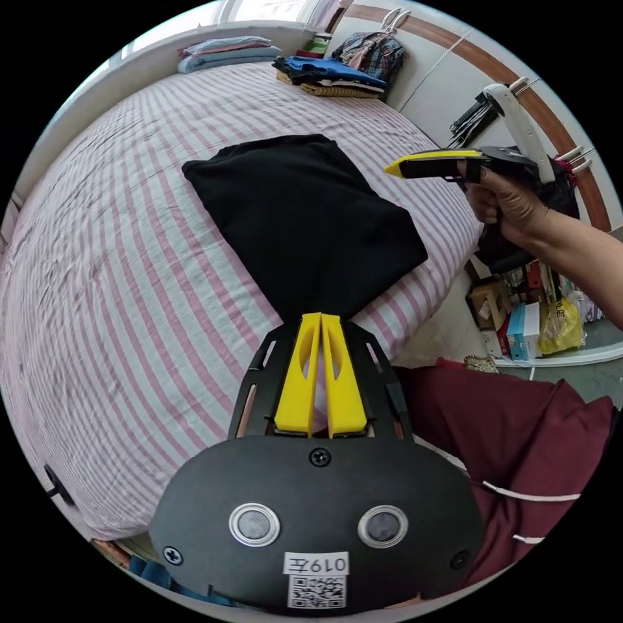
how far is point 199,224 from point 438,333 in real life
1442 mm

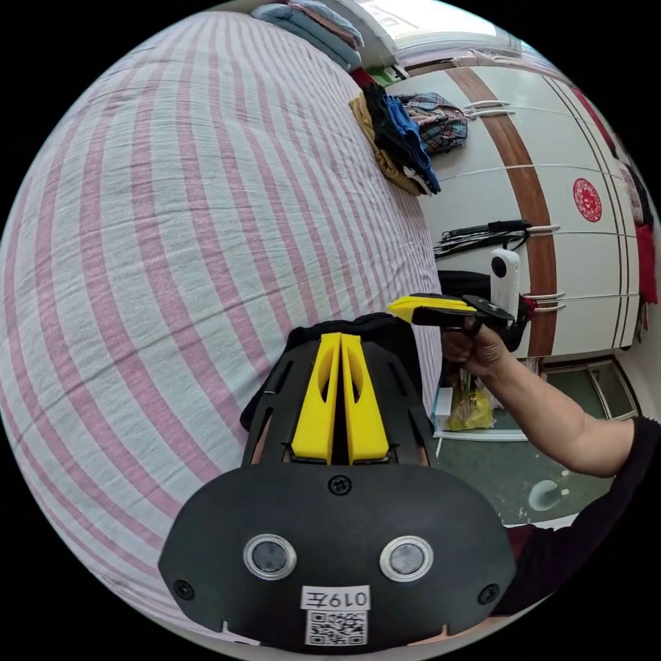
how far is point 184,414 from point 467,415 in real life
2112 mm

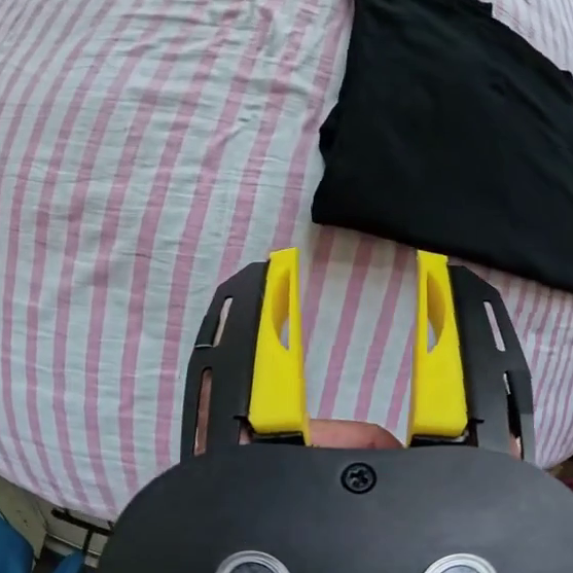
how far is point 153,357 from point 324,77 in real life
312 mm

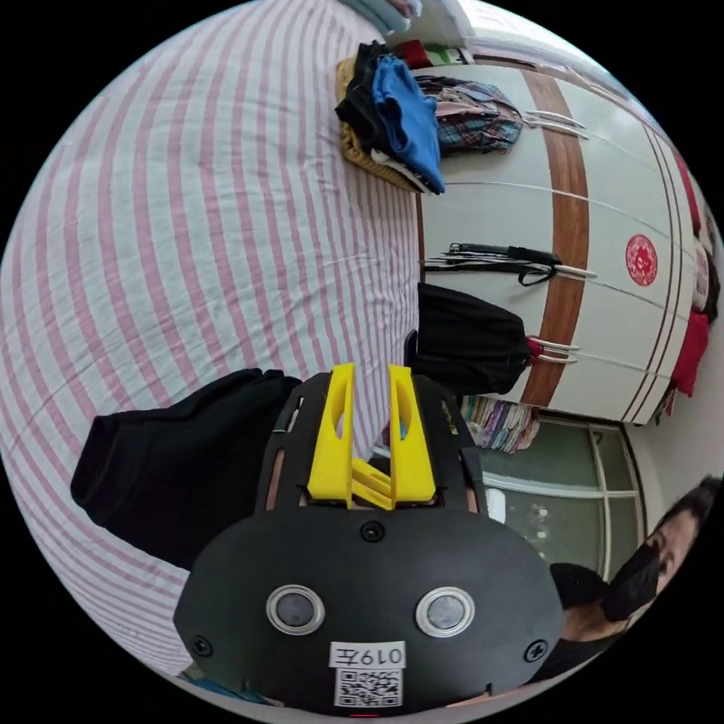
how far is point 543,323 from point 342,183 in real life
1431 mm

